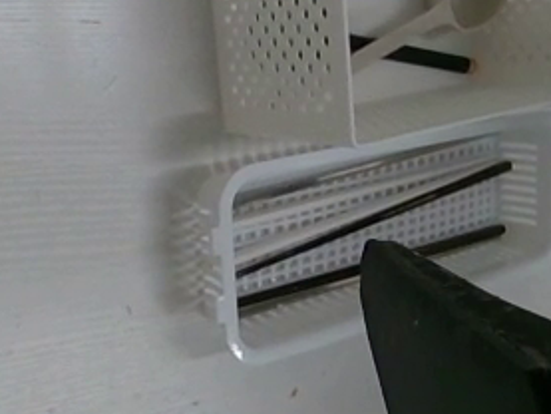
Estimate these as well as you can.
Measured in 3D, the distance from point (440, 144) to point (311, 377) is 7 in.
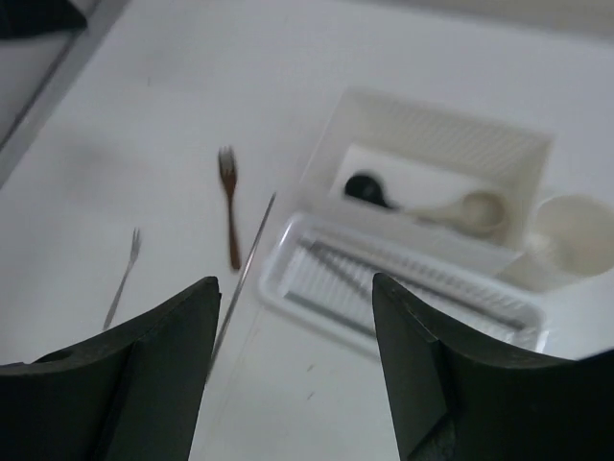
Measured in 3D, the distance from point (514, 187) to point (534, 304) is 5 in.
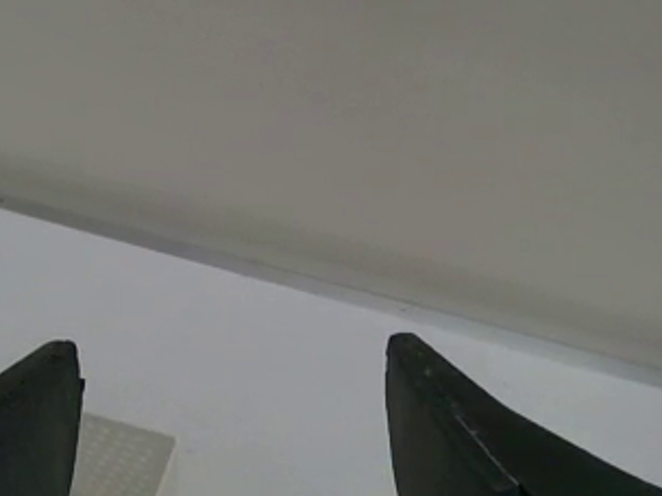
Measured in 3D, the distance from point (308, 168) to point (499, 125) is 5 in.
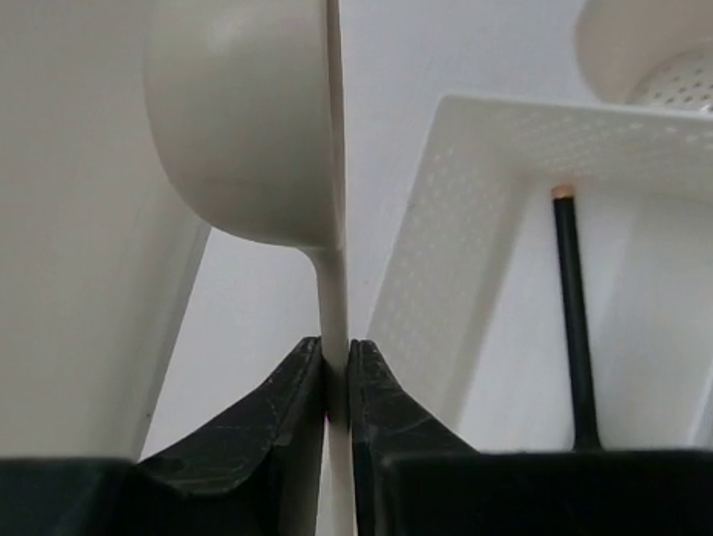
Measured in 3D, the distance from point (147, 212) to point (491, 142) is 11 in.
